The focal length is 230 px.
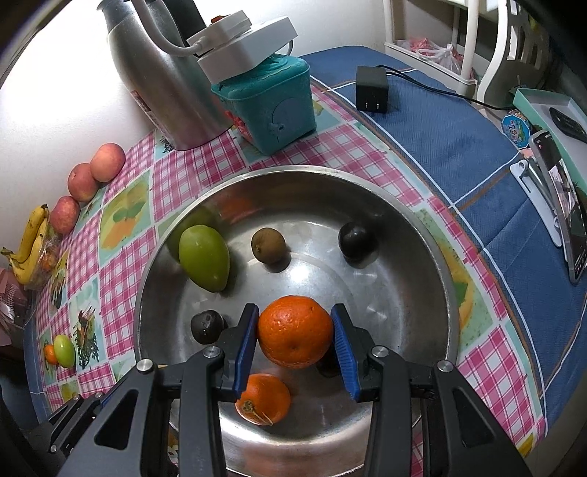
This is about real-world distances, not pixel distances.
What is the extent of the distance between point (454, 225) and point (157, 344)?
0.872 feet

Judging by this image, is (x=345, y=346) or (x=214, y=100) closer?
(x=345, y=346)

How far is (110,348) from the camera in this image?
178 mm

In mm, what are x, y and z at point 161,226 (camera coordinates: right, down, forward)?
(-144, -28, 217)

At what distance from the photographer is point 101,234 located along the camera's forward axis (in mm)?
244

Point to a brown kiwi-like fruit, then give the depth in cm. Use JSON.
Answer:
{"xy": [267, 244], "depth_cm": 15.7}

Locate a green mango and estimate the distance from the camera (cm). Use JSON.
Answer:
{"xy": [204, 257], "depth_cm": 15.3}

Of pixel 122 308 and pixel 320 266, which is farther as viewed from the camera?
pixel 122 308

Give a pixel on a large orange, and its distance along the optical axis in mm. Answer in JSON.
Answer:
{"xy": [295, 332], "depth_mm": 98}

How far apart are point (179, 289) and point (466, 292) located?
0.23 meters

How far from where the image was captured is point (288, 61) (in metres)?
0.15

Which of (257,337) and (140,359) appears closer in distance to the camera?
(257,337)

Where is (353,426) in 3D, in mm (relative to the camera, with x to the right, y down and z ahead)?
(41, 118, 115)

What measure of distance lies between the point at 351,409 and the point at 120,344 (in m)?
0.24

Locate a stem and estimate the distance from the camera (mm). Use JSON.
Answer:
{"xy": [249, 406], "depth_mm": 110}

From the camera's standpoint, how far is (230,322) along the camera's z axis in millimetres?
165

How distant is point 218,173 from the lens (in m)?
0.22

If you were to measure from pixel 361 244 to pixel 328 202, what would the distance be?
42 millimetres

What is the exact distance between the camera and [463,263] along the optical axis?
0.460ft

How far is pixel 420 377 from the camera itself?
0.07 meters

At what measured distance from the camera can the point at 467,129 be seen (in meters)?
0.18
